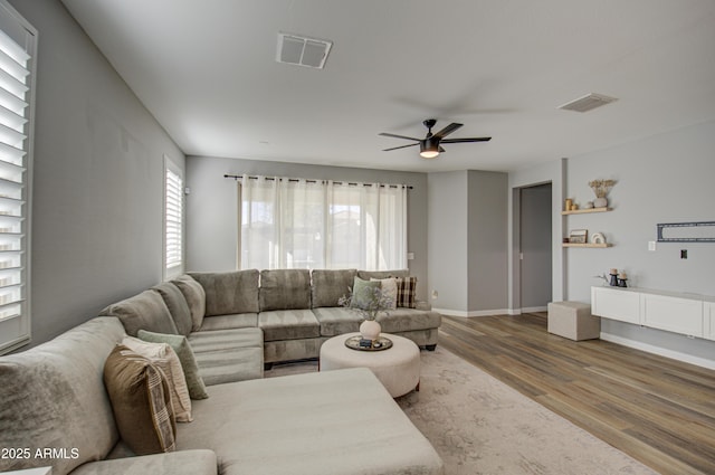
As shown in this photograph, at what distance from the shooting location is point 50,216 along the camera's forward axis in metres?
1.66

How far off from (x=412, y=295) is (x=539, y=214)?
12.0 feet

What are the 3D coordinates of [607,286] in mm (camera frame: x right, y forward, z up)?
(3299, 4191, -649)

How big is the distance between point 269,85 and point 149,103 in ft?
4.23

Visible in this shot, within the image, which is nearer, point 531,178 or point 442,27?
point 442,27

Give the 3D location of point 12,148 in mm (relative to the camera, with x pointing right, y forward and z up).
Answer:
(-1487, 1369, 386)

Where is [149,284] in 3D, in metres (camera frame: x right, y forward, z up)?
(-2.09, 3.19, -0.47)

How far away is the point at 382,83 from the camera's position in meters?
2.61

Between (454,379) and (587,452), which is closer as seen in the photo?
(587,452)

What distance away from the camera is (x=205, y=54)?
2211 millimetres

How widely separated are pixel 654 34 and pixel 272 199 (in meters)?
4.51

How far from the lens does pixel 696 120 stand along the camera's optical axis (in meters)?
3.38

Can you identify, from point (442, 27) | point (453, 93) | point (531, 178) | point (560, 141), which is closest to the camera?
point (442, 27)

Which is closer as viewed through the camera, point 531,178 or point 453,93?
point 453,93

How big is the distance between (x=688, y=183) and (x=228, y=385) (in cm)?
502

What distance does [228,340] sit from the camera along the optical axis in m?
2.79

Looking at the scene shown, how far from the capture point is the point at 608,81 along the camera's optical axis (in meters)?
2.52

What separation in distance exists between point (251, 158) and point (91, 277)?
3319 millimetres

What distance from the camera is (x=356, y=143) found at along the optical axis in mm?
4227

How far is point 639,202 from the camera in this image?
4.01m

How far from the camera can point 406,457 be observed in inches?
50.1

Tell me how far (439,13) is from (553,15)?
0.64m

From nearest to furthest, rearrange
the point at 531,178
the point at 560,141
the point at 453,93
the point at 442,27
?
the point at 442,27 → the point at 453,93 → the point at 560,141 → the point at 531,178
